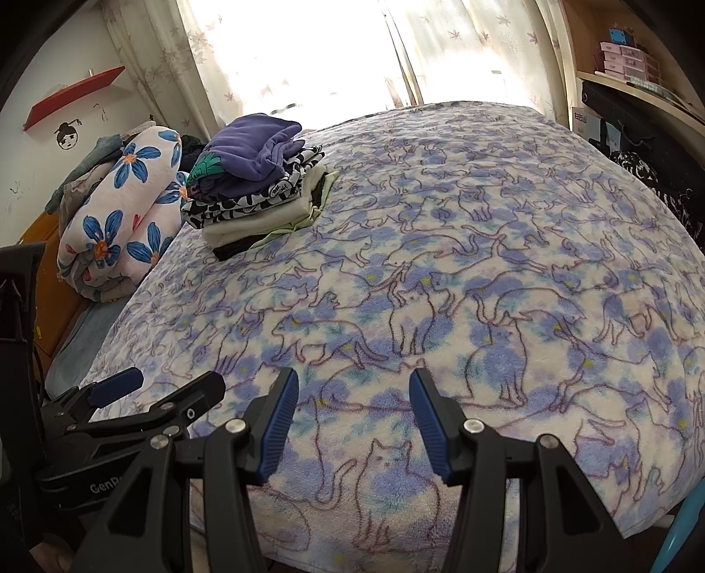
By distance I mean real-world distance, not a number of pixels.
The point at [424, 257] and the point at [257, 106]: distance?

1.449 m.

The point at [231, 277] and the point at [232, 409]: distance?

0.300 m.

The point at [448, 348] and the point at [351, 489]: distance?

0.171 m.

distance camera the point at [424, 257]

0.385 m.

What's the depth to the point at [257, 106]?

1.149 m.

please estimate depth for the point at [231, 277]

0.505 m.

